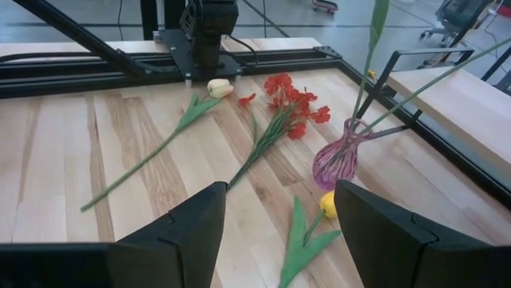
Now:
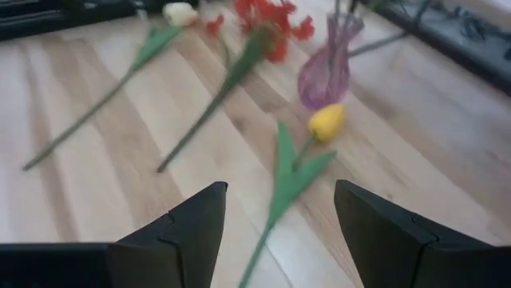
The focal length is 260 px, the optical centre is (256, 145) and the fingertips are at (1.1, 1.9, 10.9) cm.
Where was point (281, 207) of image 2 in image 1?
[291, 274]
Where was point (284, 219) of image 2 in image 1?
[292, 285]
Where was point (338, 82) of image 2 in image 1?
[347, 171]
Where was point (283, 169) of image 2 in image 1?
[295, 239]
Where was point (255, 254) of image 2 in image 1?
out of view
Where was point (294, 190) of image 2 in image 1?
[303, 260]
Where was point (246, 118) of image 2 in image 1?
[267, 188]
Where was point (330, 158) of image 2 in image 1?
[336, 235]
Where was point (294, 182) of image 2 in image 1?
[303, 253]
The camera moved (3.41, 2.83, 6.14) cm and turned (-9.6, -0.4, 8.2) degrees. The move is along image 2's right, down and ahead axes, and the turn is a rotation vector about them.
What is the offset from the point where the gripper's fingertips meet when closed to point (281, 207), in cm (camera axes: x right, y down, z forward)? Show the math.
Match in image 1: (291, 274)
Lens distortion: small
Corrected for the turn = (291, 274) rotated by (9.6, 0.4, -8.2) degrees = (305, 218)
Parallax in x = 305 - 281 = 24 px
Pixels from centre = 305 - 256 = 49 px
Depth = (focal length * move right - pixels from centre * move ahead) / parallax = (260 * 3.41 - 49 * 6.14) / 24 = (886.6 - 300.86) / 24 = 585.74 / 24 = 24.4 cm
Right of the camera = (x - centre x) * depth / focal length = (281 - 256) * 24.4 / 260 = 2.3 cm
Down from the camera = (y - centre y) * depth / focal length = (207 - 145) * 24.4 / 260 = 5.8 cm
Offset = (right, down, depth) - fingertips = (2.3, 5.8, 24.4) - (1.1, 1.9, 10.9) = (1.2, 3.9, 13.5) cm
Between the fingers? no
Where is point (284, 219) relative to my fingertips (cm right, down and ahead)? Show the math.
Match in image 1: (292, 285)
Lens distortion: small
Corrected for the turn = (292, 285) rotated by (9.6, 0.4, -8.2) degrees = (307, 227)
Parallax in x = 307 - 284 = 23 px
Pixels from centre = 307 - 256 = 51 px
Depth = (focal length * move right - pixels from centre * move ahead) / parallax = (260 * 3.41 - 51 * 6.14) / 23 = (886.6 - 313.14) / 23 = 573.46 / 23 = 24.9 cm
Right of the camera = (x - centre x) * depth / focal length = (284 - 256) * 24.9 / 260 = 2.7 cm
Down from the camera = (y - centre y) * depth / focal length = (219 - 145) * 24.9 / 260 = 7.1 cm
Offset = (right, down, depth) - fingertips = (2.7, 7.1, 24.9) - (1.1, 1.9, 10.9) = (1.6, 5.2, 14.0) cm
Between the fingers? no
